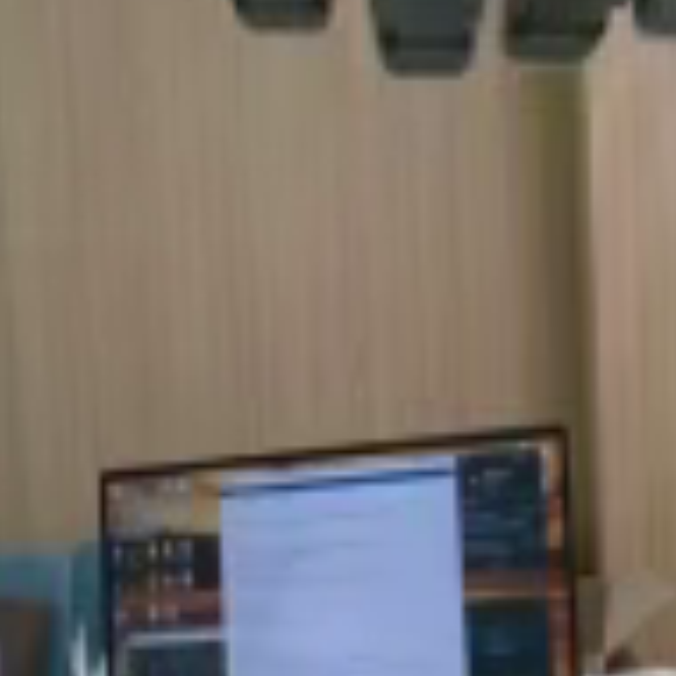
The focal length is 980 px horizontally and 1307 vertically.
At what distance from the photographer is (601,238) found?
2.559 metres

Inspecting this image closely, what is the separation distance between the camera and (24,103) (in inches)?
110.37

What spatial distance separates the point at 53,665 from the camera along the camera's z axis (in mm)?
2480

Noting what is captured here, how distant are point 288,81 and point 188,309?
0.554 m

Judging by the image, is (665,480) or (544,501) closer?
(544,501)

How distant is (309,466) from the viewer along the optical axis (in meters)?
1.103

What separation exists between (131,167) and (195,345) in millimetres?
416

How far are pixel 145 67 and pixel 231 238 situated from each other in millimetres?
431

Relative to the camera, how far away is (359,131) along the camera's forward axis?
9.107ft

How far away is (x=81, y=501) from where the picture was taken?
2.757m

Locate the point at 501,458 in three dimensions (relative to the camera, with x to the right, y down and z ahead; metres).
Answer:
(0.180, 0.101, 1.066)

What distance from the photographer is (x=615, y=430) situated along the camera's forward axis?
8.324 feet

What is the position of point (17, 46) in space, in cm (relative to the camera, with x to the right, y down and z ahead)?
(-89.6, -61.2, 281.1)

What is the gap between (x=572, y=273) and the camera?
274.7 cm

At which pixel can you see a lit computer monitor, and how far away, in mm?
[345, 636], 1074 mm

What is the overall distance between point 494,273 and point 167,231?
922 mm
